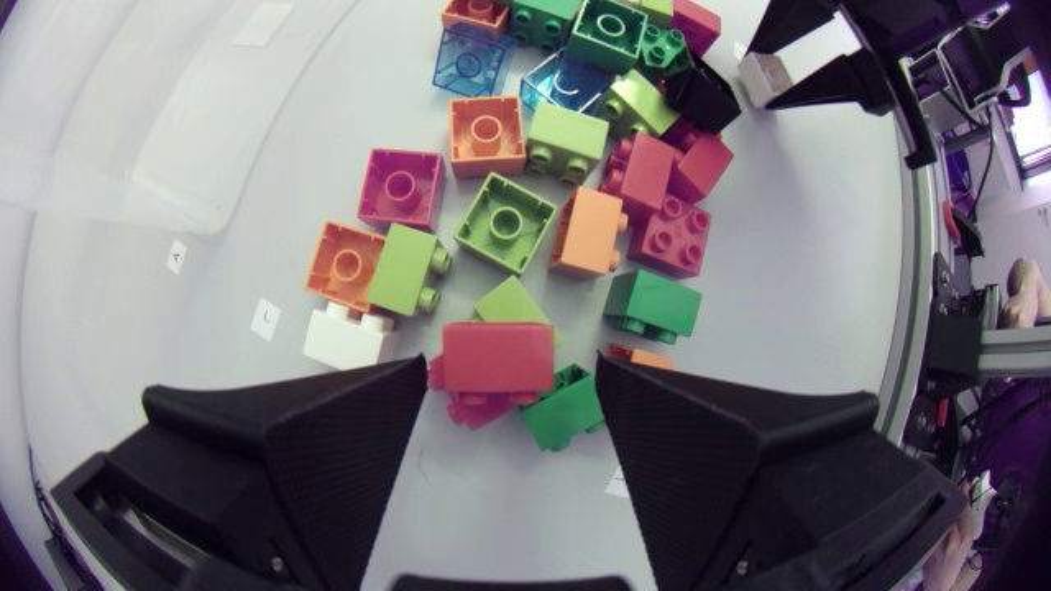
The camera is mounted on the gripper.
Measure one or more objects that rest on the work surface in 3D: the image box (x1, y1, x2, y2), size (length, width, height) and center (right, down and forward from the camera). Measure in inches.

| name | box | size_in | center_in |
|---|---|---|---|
| blue transparent toy block | [434, 23, 516, 97] | [1.4, 1.3, 1.1] | [-0.9, -4.3, 6.1] |

